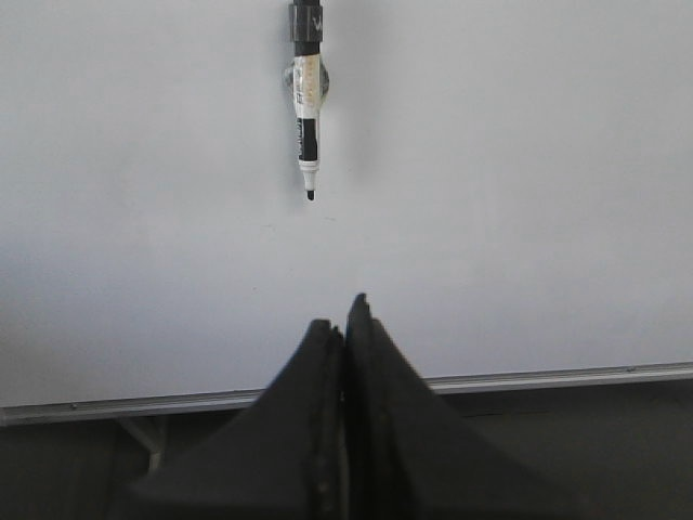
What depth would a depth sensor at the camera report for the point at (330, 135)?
37.6 cm
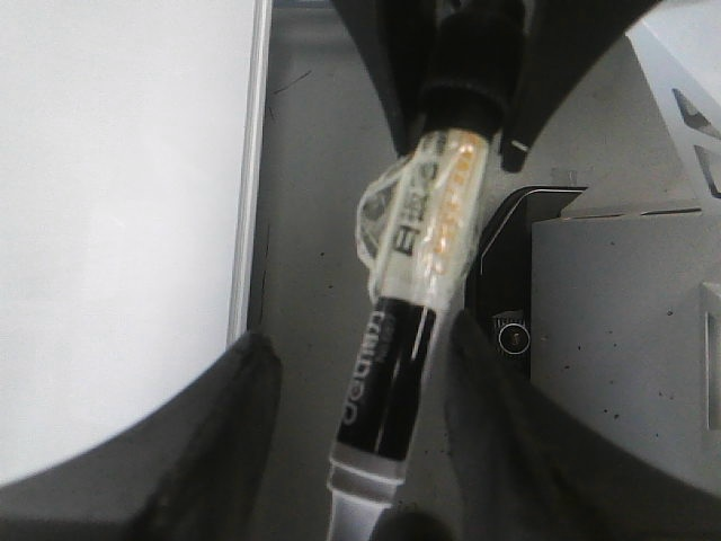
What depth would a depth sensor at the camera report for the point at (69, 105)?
33.4 cm
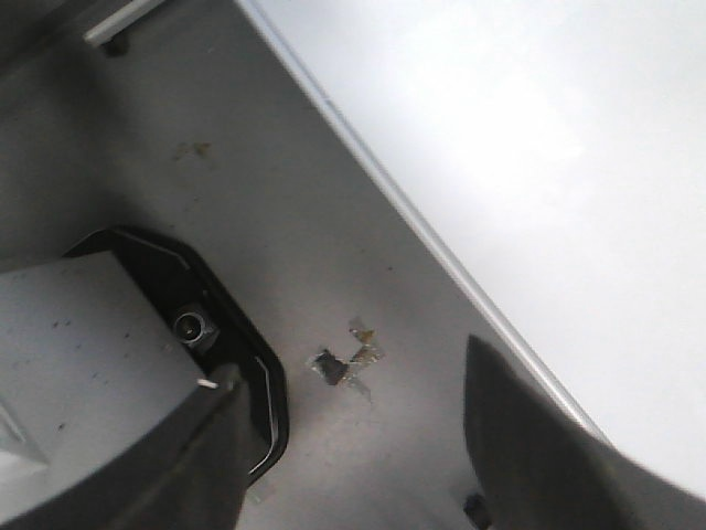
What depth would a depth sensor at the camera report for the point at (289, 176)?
111.9 cm
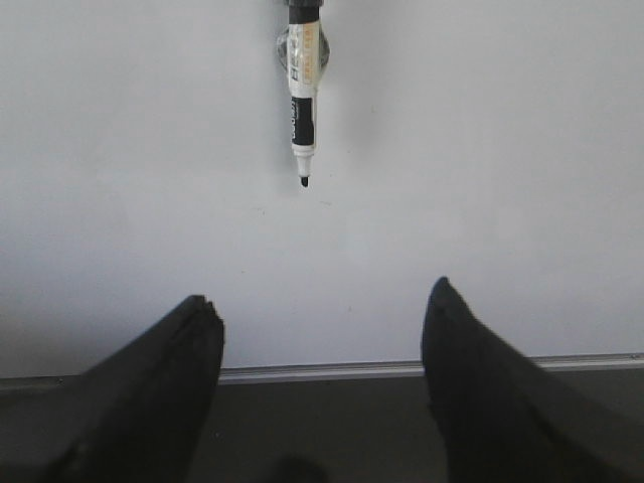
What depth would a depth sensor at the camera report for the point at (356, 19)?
28.2 cm
